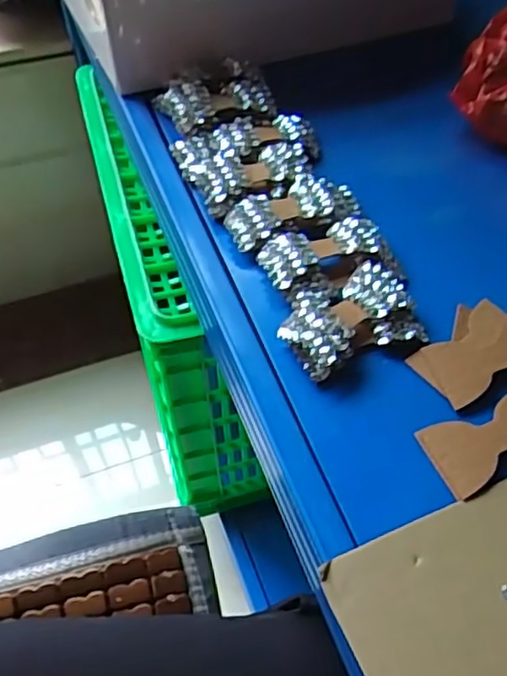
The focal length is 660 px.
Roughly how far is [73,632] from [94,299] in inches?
38.08

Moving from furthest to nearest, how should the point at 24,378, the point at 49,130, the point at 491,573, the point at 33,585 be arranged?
the point at 24,378 > the point at 49,130 > the point at 33,585 > the point at 491,573

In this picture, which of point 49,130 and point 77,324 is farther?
point 77,324

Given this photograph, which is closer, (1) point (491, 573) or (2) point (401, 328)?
(1) point (491, 573)

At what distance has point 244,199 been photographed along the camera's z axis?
1.651 feet

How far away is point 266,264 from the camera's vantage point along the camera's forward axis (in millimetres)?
470

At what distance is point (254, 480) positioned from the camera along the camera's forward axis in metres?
0.91

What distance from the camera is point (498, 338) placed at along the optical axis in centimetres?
42.4

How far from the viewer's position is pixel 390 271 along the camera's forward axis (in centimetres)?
44.8

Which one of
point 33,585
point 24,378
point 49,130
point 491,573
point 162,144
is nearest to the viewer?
point 491,573

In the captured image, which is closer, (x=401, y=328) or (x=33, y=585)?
(x=401, y=328)

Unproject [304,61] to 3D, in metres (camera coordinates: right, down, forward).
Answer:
(0.050, -0.261, 0.641)

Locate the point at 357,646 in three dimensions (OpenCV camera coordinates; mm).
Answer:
(51, 152, 316)

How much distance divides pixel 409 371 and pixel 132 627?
24.8cm

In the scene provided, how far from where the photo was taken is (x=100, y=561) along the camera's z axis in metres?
0.49

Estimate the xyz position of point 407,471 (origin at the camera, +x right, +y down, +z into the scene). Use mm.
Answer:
(89, 78, 376)

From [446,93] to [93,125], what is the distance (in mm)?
430

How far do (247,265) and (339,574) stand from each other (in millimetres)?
230

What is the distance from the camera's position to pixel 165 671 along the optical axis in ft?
1.32

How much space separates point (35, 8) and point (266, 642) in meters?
0.89

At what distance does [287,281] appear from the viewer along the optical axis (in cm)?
45.5

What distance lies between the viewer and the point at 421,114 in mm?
581

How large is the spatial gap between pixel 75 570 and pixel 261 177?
1.068ft
